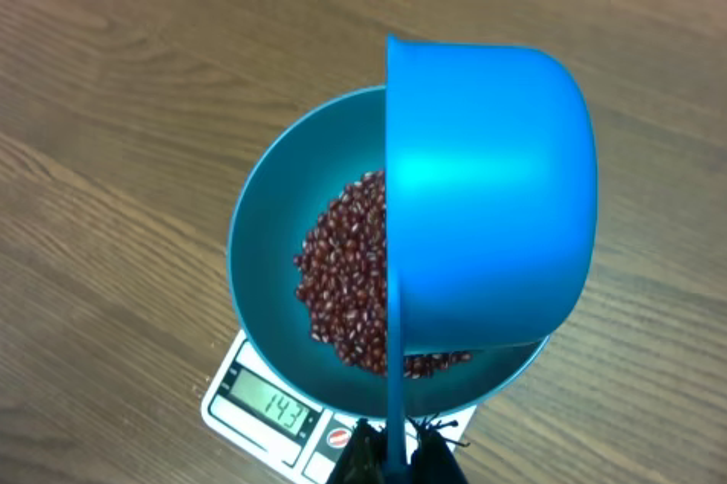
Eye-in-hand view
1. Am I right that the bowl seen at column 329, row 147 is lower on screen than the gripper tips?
no
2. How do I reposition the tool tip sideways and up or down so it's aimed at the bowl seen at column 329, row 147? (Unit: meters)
0.048 m left, 0.020 m up
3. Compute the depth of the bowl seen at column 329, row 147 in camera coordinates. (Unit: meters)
0.278 m
